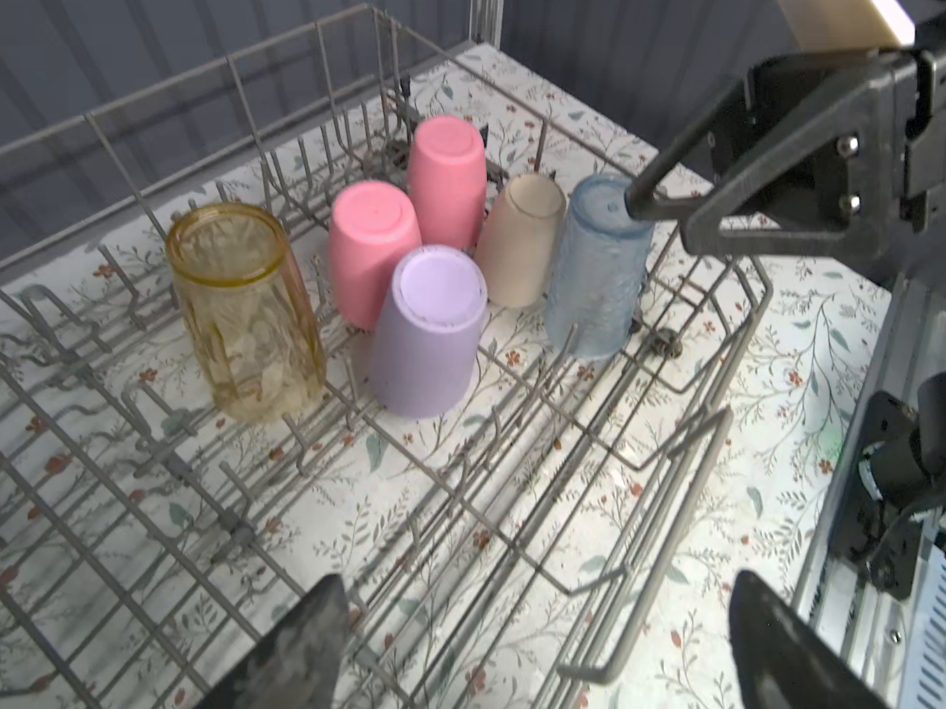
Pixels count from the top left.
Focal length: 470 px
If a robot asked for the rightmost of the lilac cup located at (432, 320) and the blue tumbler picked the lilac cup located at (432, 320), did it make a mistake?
yes
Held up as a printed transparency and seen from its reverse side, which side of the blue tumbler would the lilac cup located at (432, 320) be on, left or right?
right
